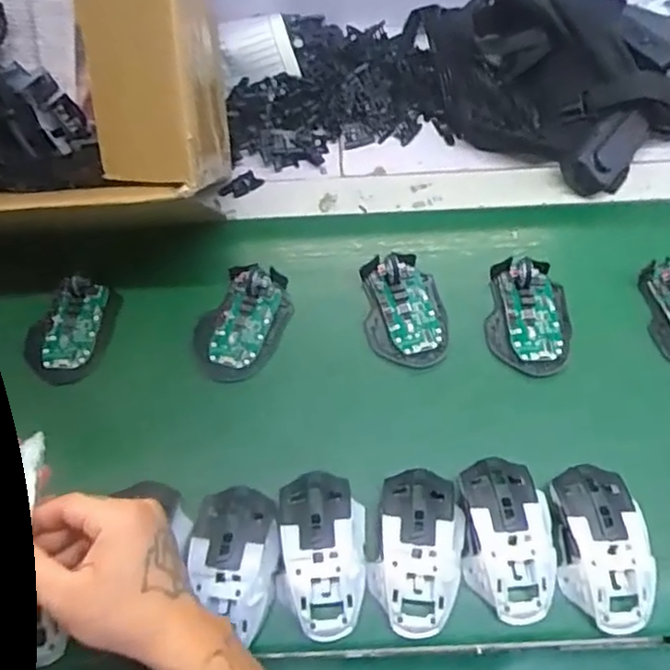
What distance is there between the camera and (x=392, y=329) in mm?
574

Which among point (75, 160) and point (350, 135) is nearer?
point (75, 160)

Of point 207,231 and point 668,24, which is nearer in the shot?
point 207,231

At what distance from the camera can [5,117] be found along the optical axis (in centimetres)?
59.5

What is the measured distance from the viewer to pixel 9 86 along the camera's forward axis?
614mm

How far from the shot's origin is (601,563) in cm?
45.1

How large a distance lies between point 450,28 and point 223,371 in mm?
464

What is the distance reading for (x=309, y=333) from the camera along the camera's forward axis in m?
0.622

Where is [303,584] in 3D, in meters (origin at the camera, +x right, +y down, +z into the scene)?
(-0.022, 0.176, 0.447)

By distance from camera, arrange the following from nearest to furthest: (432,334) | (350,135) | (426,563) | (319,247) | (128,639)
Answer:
1. (128,639)
2. (426,563)
3. (432,334)
4. (319,247)
5. (350,135)

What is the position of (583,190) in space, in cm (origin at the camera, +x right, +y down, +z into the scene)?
(24.8, -14.4, 63.6)

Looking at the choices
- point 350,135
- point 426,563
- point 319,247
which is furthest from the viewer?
point 350,135

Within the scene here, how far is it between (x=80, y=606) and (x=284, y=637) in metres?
0.166

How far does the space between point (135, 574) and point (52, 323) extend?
30.0 cm

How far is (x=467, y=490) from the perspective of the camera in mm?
491

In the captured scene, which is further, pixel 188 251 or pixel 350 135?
pixel 350 135

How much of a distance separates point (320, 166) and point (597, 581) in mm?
472

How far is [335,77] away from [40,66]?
30.4 cm

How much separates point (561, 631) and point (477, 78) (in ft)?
1.813

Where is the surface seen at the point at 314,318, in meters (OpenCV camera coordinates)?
(-0.020, -0.016, 0.621)

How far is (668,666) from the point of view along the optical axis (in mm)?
442

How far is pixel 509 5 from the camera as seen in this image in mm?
680

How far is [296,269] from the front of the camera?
0.624 m
